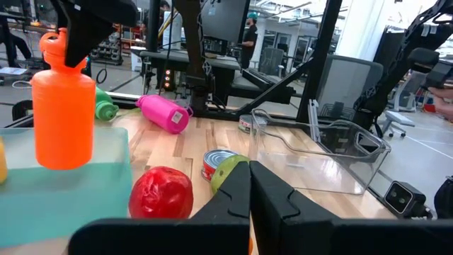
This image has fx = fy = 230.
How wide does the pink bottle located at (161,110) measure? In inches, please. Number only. 2.7
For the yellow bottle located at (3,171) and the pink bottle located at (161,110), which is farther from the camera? pink bottle
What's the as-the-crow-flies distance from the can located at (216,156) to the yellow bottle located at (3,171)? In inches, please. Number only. 12.7
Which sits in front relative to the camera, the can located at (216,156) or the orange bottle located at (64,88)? orange bottle
